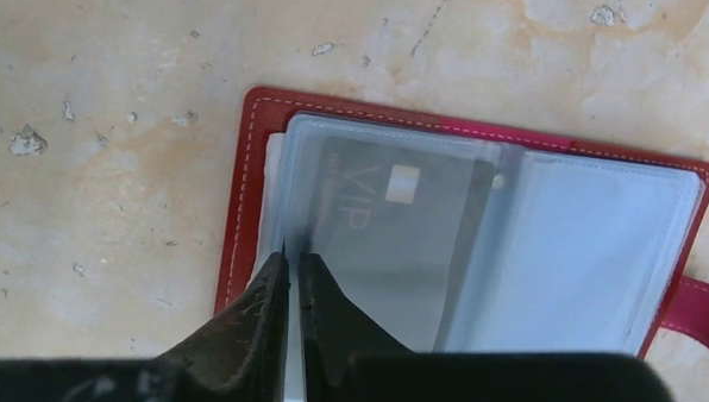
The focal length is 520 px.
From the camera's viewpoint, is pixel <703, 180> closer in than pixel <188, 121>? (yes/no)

no

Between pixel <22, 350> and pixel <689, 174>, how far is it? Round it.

22 cm

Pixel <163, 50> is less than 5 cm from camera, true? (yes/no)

no

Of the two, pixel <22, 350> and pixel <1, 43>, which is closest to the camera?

pixel <1, 43>

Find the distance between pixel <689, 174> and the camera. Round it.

18 cm

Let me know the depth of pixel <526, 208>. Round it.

17 cm

